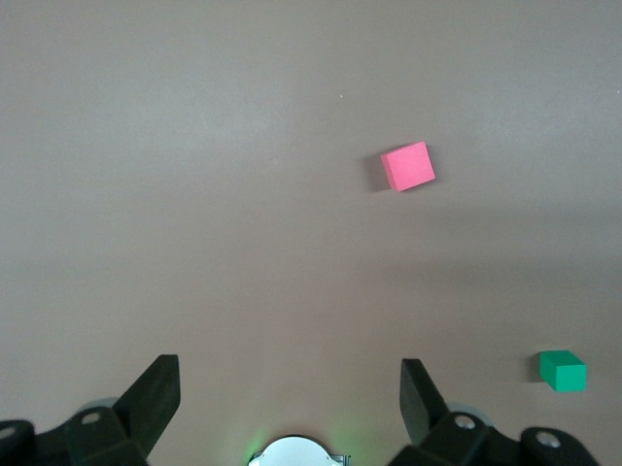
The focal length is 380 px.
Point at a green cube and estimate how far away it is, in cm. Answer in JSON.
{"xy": [562, 369], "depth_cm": 63.1}
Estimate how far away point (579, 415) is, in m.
0.700
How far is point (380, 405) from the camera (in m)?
0.713
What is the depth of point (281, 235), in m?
0.654
